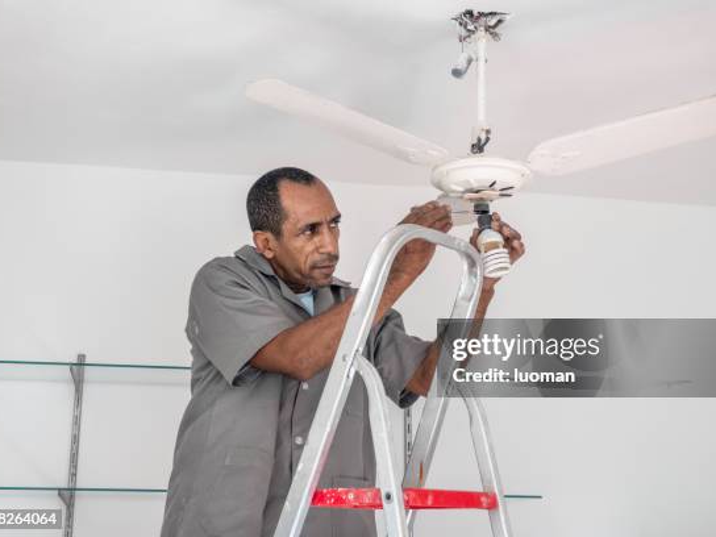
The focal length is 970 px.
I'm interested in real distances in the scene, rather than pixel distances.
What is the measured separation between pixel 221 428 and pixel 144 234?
128 centimetres

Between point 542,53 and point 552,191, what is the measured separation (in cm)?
91

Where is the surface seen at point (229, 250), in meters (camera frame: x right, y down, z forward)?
(-0.36, -0.05, 2.71)

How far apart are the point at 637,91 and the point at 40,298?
1.61 metres

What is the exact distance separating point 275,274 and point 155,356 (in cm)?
101

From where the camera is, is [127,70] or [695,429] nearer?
[127,70]

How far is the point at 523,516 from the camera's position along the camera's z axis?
2651 millimetres

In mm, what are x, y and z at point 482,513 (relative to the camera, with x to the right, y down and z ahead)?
(336, 663, 2617)

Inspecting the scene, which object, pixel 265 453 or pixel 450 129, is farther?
pixel 450 129

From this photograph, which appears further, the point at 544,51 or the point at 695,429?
the point at 695,429

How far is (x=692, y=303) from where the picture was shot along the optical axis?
116 inches

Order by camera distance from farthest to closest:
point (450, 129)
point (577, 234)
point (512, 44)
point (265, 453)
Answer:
point (577, 234)
point (450, 129)
point (512, 44)
point (265, 453)

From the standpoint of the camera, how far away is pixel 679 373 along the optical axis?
2.87 m

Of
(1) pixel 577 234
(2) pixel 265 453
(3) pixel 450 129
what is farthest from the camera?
(1) pixel 577 234

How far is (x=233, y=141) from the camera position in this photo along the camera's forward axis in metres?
2.54

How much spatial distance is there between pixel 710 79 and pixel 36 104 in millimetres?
1563

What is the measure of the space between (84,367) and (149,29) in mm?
949

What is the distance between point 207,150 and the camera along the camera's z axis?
2604 mm

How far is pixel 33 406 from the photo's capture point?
2500 mm

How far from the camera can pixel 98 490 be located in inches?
94.7

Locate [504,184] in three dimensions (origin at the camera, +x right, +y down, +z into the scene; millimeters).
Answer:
(252, -144, 1664)

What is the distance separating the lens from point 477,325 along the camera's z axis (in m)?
1.56

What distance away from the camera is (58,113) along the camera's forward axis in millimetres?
2370
